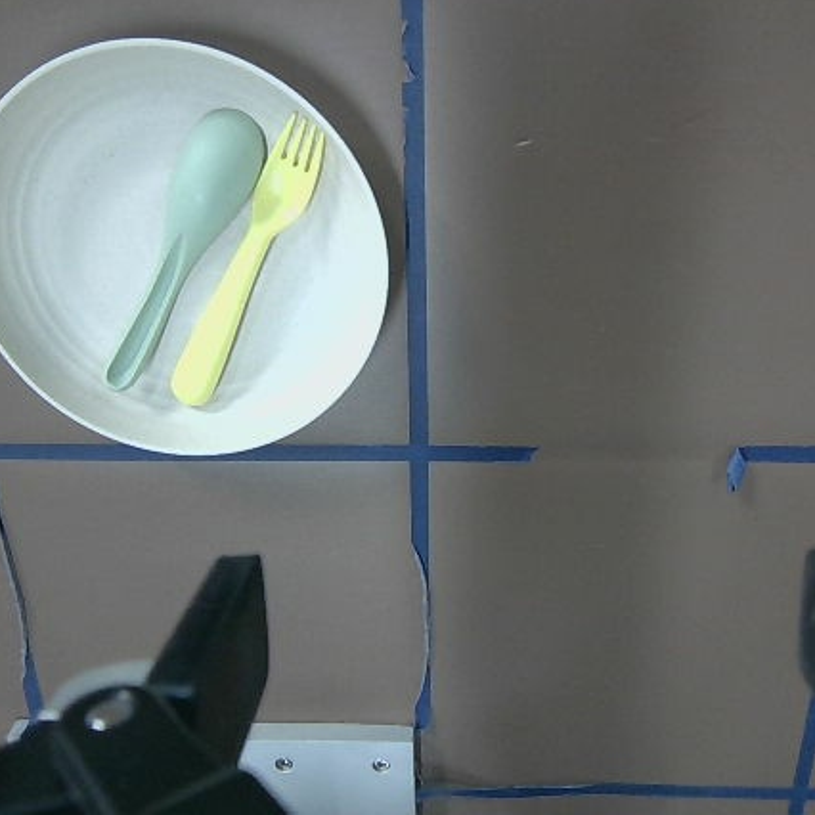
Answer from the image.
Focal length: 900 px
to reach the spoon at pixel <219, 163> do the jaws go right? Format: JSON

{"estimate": false}

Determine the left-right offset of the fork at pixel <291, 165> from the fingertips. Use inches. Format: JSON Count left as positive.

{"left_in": 3.8}

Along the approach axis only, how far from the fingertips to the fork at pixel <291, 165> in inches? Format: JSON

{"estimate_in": 10.4}

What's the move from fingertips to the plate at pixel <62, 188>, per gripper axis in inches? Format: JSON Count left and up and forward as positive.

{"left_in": 8.3, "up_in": 2.4, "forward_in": 11.0}

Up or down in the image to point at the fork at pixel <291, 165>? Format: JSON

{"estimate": "up"}

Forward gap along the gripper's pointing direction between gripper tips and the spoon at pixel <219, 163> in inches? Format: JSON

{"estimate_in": 10.3}

